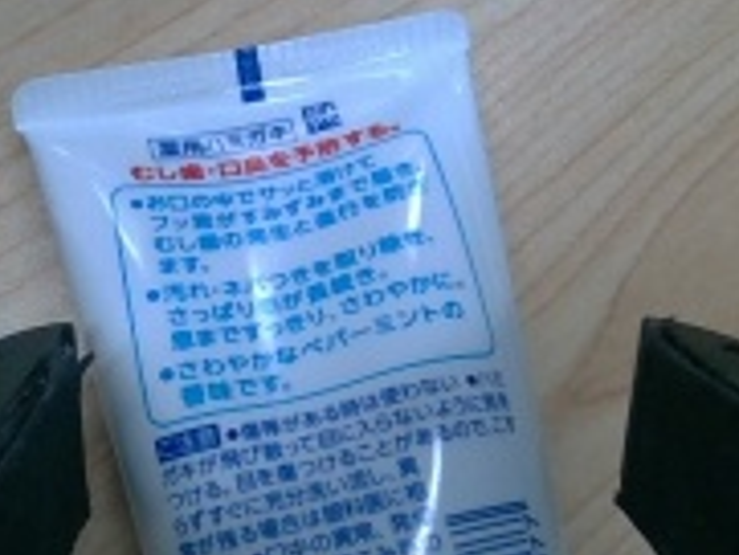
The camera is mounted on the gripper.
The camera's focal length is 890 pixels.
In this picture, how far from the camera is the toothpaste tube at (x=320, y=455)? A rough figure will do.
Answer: Approximately 11 cm
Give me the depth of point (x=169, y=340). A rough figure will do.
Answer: Approximately 11 cm
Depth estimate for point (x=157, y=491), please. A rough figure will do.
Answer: Approximately 10 cm
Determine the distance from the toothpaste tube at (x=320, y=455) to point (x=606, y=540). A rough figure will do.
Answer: Approximately 4 cm
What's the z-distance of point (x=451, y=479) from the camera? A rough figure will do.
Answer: Approximately 11 cm
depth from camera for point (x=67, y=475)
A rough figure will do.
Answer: Approximately 8 cm
